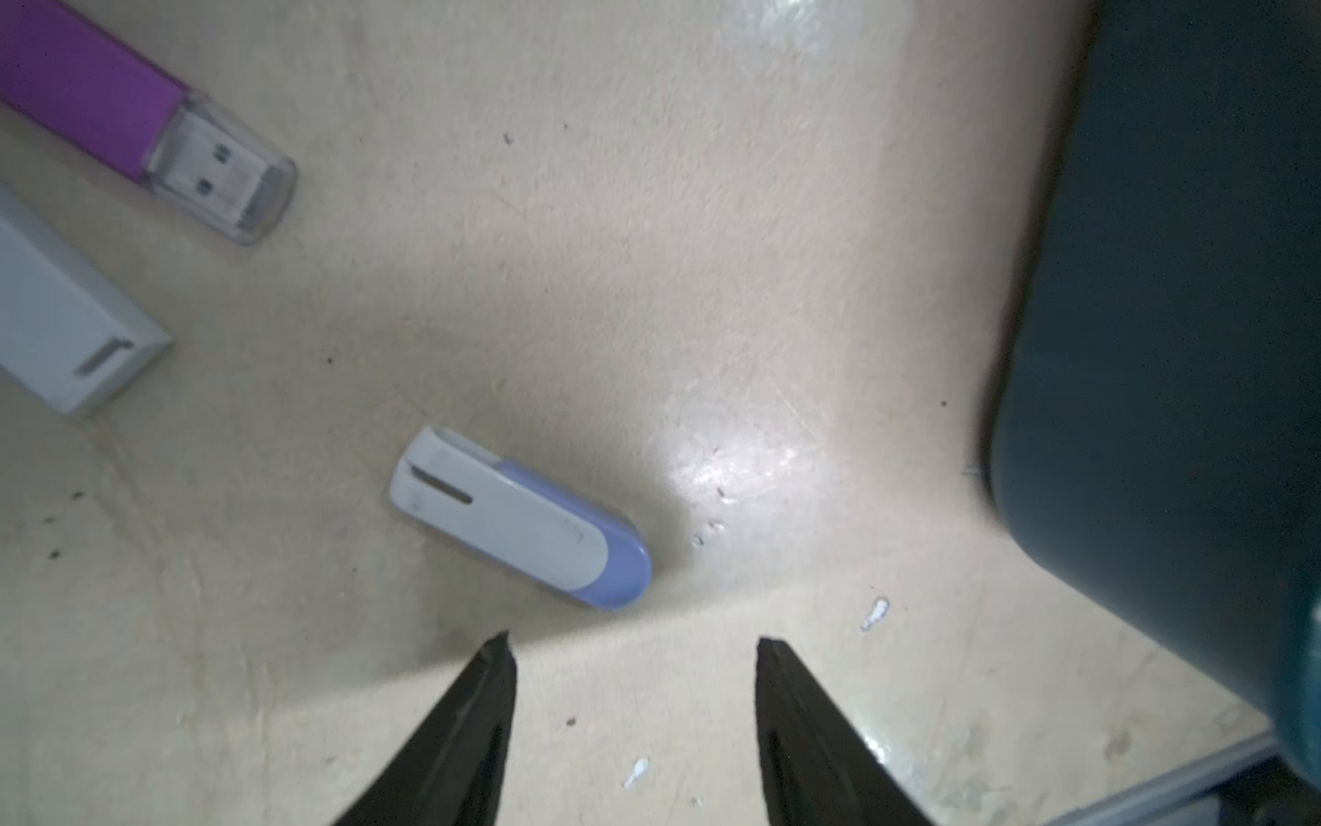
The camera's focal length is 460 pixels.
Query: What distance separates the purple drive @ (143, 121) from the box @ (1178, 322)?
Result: Measured point to point, the purple drive @ (143, 121) and the box @ (1178, 322) are 18.0 cm apart.
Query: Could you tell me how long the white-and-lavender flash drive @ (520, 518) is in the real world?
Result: Based on the photo, the length of the white-and-lavender flash drive @ (520, 518) is estimated at 6.0 cm.
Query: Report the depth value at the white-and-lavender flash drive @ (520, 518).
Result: The range from the camera to the white-and-lavender flash drive @ (520, 518) is 9.9 cm.
